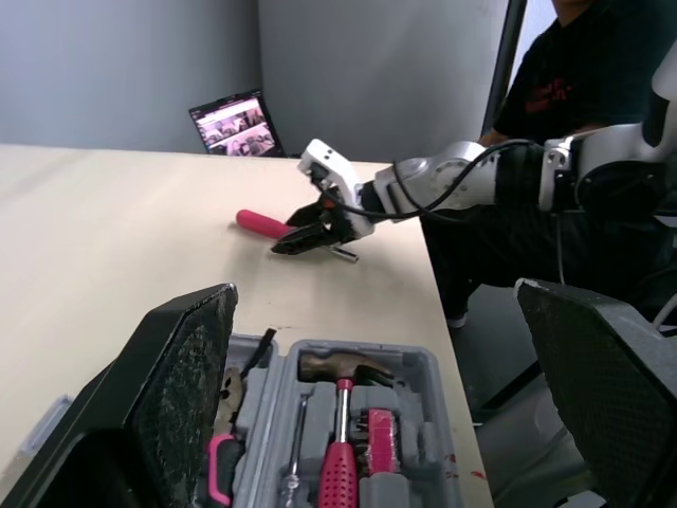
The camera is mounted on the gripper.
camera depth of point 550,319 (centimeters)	8.8
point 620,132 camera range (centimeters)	31.5
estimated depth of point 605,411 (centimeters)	6.9
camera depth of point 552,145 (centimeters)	36.1
